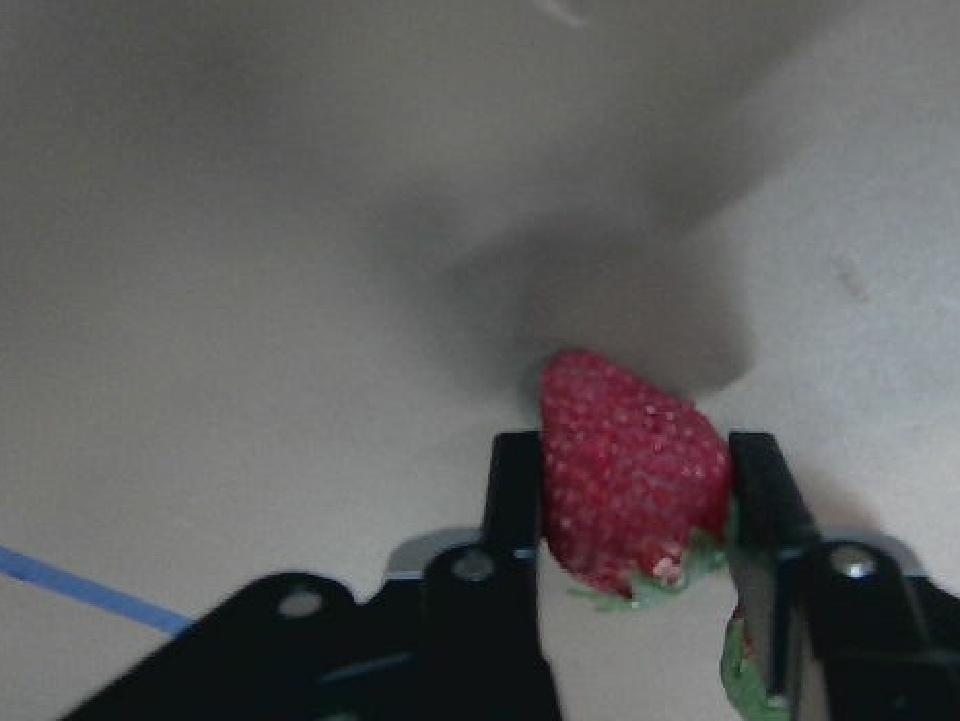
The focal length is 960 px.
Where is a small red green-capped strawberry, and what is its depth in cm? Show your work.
Position in the image: (631, 456)
Edge pixels: (633, 373), (641, 600)
Size in pixels = √((641 − 633)² + (600 − 373)²) = 227 px
Actual size ≈ 3.3 cm
Depth = focal length × actual size ÷ size in pixels = 960 × 3.3 ÷ 227 = 14.0 cm
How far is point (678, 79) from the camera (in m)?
0.116
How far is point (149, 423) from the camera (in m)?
0.165
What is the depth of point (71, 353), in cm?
15.2
